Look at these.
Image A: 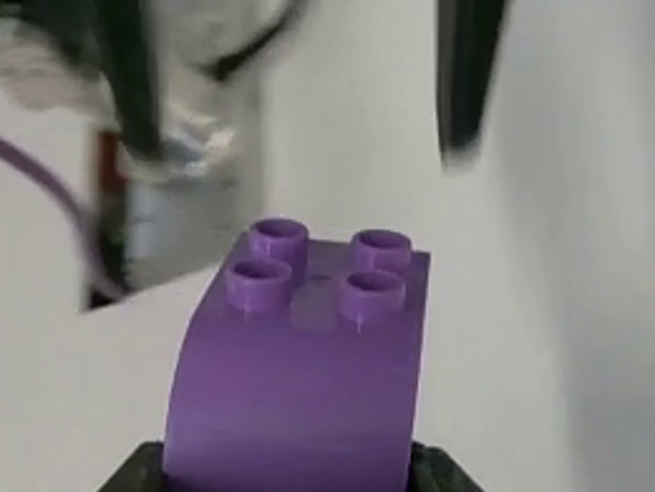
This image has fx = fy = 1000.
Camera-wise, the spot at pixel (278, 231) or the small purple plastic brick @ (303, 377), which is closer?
The small purple plastic brick @ (303, 377) sits closer.
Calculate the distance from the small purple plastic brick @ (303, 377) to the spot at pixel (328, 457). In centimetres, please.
It comes to 1.1 cm.
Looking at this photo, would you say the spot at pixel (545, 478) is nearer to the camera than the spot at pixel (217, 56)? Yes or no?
yes
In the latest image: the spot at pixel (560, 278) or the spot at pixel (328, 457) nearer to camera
The nearer one is the spot at pixel (328, 457).
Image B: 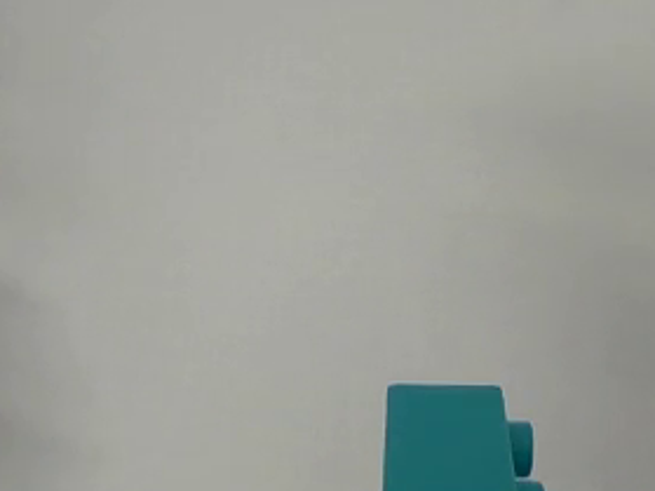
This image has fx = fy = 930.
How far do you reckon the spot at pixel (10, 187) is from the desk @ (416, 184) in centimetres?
Somewhere around 27.5 cm.
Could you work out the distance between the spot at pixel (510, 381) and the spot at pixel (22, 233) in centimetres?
Looks like 32.0 cm.
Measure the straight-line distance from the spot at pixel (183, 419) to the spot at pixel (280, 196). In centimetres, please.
About 12.8 cm, straight-line.
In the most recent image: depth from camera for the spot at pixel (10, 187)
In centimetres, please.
Roughly 57.4 cm.
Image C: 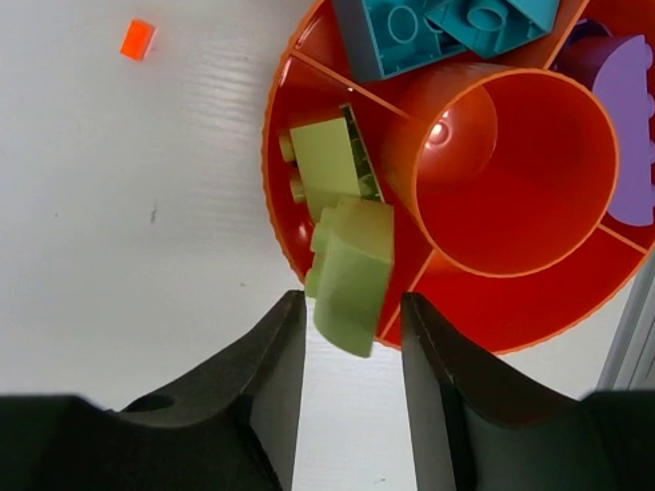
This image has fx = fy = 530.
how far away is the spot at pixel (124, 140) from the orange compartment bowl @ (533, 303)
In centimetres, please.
Looks like 19.7 cm.
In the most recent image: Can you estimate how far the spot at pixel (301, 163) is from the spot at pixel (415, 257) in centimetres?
5.3 cm
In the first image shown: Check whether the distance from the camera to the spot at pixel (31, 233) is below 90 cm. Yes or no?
yes
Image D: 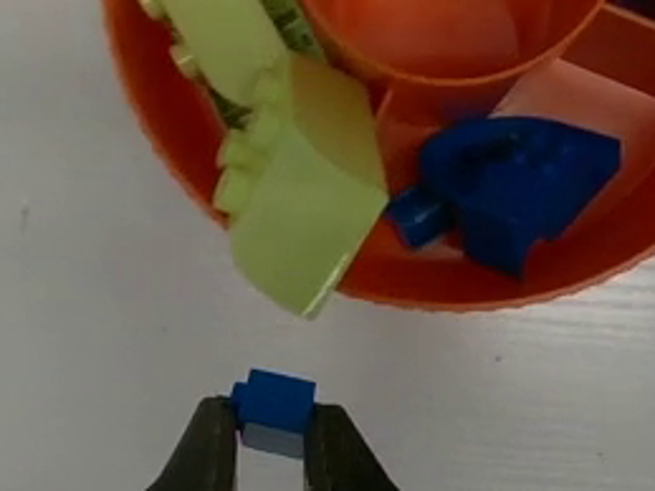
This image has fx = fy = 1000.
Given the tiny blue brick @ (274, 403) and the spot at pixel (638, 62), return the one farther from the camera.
The spot at pixel (638, 62) is further.
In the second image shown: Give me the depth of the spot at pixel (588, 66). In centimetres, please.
Maybe 36.0 cm.
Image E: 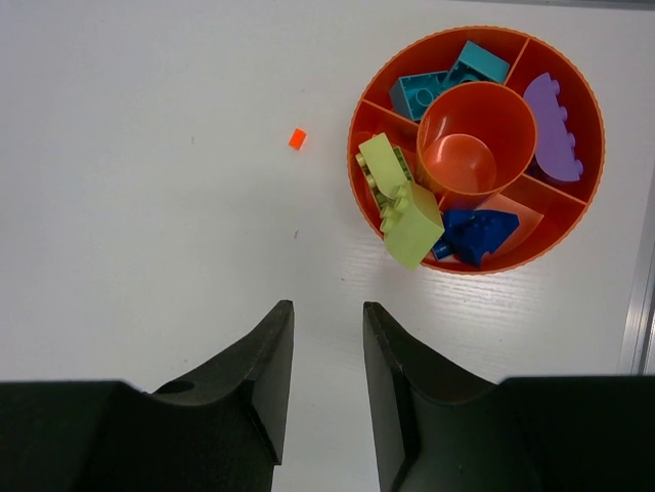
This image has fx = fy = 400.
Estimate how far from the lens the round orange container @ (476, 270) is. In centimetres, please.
I'd estimate 25.0 cm.
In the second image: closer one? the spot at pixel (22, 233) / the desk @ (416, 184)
That would be the desk @ (416, 184).
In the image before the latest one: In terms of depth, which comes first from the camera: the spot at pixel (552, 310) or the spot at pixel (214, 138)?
Pretty sure it's the spot at pixel (214, 138).
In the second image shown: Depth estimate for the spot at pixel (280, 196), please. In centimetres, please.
The spot at pixel (280, 196) sits about 45.1 cm away.
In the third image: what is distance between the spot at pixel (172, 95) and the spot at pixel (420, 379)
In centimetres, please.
Best guess: 20.2 cm.
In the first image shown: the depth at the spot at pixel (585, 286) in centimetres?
Looks like 37.6 cm.
